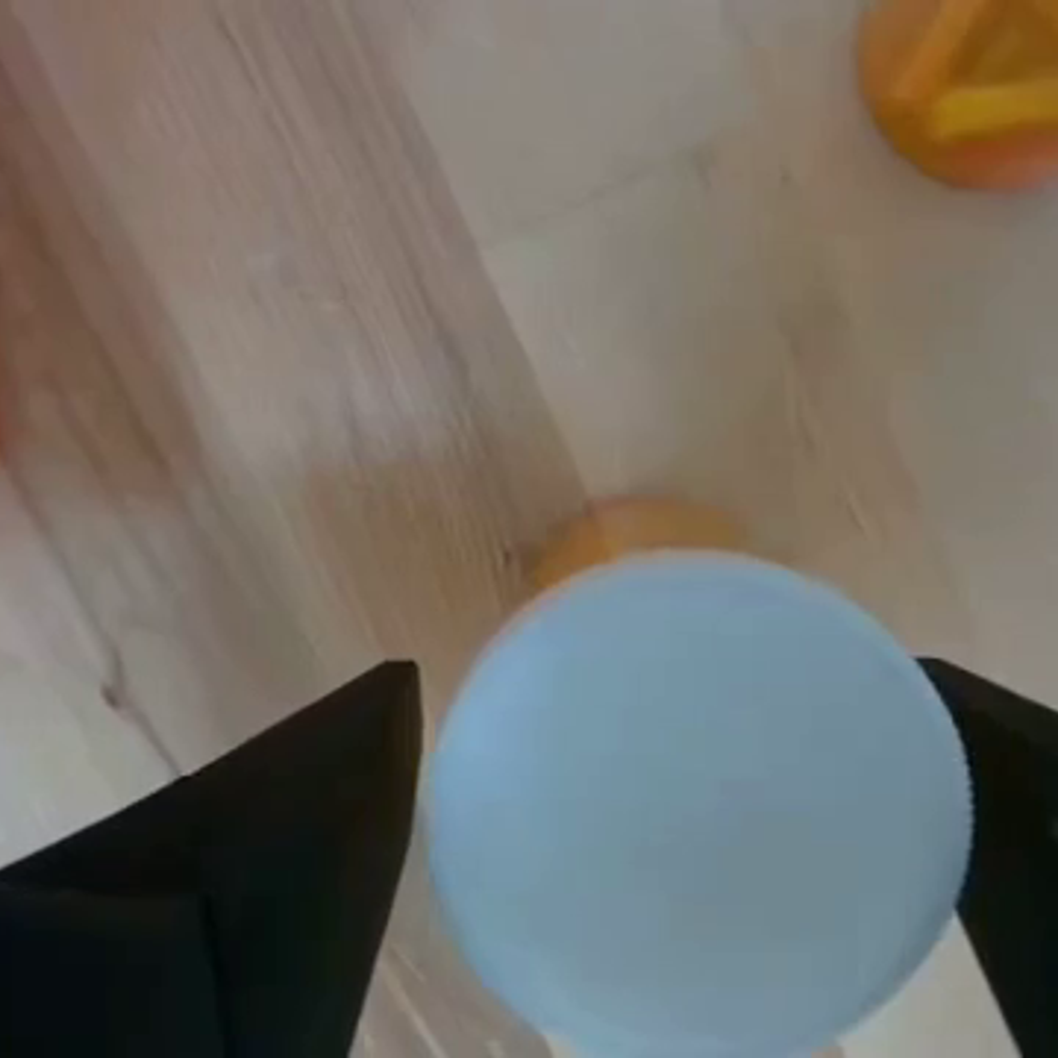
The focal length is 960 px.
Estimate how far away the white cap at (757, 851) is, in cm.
7.9
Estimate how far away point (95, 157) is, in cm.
13.2
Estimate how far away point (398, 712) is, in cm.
9.5
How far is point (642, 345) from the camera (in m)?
0.14
